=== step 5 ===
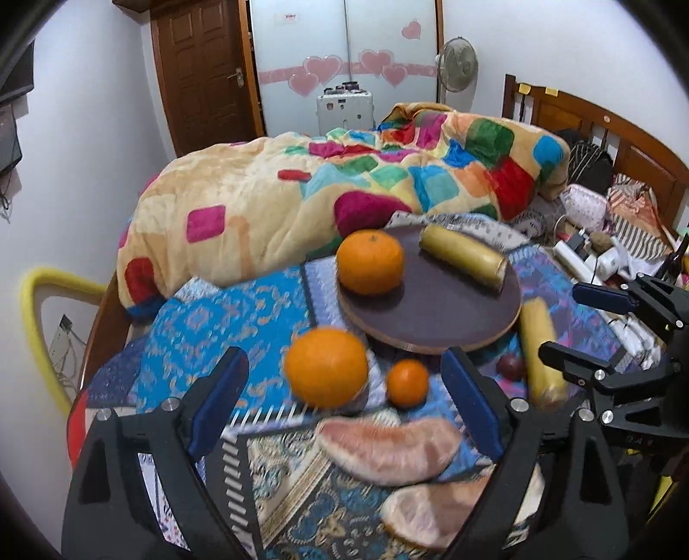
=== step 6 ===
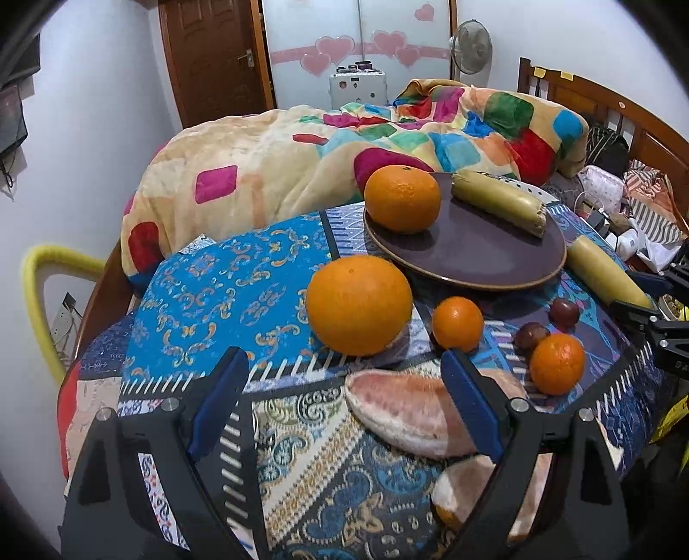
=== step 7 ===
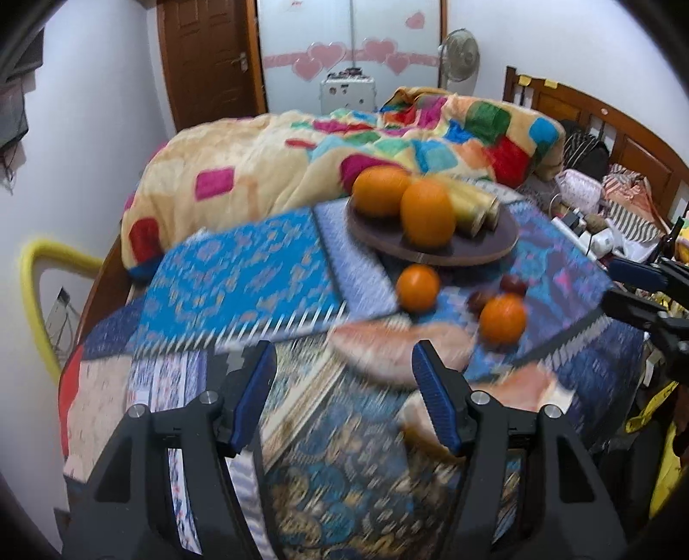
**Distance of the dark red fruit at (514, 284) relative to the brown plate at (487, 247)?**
56 mm

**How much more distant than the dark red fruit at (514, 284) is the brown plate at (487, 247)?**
43 mm

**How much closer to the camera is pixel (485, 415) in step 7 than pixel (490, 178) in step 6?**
166 mm

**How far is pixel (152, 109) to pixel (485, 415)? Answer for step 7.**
2785 mm

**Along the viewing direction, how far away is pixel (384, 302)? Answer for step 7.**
212 mm

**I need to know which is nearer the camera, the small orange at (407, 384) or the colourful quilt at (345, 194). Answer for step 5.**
The small orange

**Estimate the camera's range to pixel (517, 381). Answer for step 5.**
178 mm

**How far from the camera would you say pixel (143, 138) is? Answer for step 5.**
1491 mm

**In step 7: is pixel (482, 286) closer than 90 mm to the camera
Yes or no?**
No

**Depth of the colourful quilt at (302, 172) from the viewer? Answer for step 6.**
452 mm

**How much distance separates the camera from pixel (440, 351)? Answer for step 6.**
153 mm

